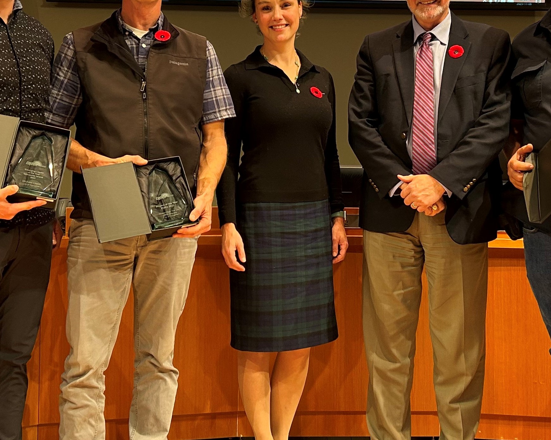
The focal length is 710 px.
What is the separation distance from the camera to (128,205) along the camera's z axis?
6.38 ft

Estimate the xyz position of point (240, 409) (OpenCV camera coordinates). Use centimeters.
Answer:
(-14, 74, 280)

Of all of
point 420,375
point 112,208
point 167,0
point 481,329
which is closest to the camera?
point 112,208

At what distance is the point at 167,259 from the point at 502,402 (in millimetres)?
1462

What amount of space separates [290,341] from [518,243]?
3.31 feet

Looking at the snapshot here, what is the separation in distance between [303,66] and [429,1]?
0.45 m

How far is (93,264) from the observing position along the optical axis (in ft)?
6.88

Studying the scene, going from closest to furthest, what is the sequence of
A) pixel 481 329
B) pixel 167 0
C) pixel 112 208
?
1. pixel 112 208
2. pixel 481 329
3. pixel 167 0

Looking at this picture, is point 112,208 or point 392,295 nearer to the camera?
point 112,208

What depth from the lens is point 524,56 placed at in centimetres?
219

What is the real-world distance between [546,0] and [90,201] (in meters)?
3.47

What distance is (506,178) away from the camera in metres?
2.55

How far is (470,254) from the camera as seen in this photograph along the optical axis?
7.38 feet

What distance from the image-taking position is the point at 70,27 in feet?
14.7

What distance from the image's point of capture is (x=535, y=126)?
7.01 feet

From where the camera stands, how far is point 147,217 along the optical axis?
1961 mm

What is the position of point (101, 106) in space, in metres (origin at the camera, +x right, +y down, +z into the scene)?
(-0.50, -0.32, 2.06)

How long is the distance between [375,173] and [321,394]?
101cm

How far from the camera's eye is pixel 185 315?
2.72 m

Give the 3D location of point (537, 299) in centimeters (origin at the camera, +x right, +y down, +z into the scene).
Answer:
(82, 25, 219)

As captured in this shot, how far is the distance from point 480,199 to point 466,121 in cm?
24

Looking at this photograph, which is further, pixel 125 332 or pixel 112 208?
pixel 125 332

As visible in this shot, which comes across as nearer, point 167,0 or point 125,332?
point 125,332
